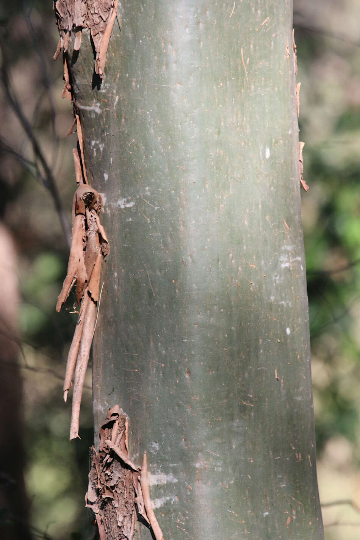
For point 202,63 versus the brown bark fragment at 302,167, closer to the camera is point 202,63.
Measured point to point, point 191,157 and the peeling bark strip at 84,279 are 9.1 inches apart.
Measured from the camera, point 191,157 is 36.0 inches away.
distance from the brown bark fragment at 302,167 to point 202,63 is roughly 11.0 inches
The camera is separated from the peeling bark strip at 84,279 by 39.0 inches.
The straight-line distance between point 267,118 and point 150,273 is 10.2 inches.
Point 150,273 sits 36.6 inches from the camera.
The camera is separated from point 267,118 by 37.1 inches.
